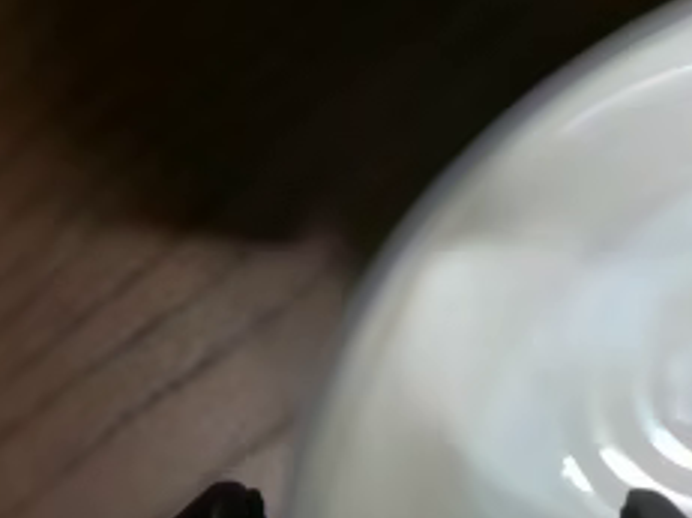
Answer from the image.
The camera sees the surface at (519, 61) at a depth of 11.9 centimeters.
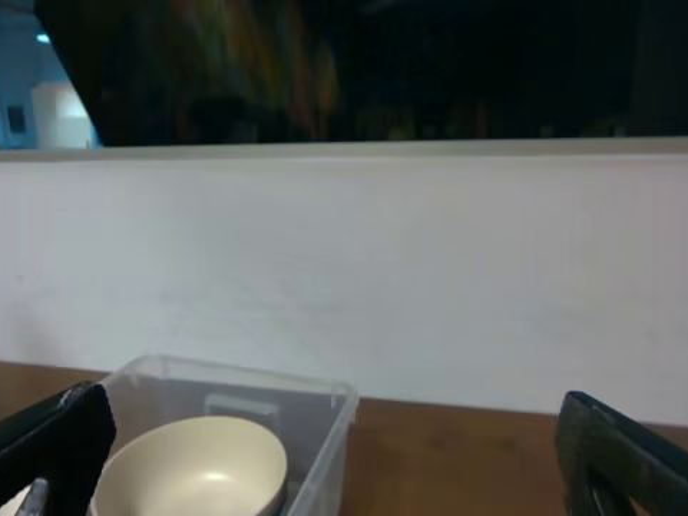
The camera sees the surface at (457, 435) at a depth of 63.3 centimeters.
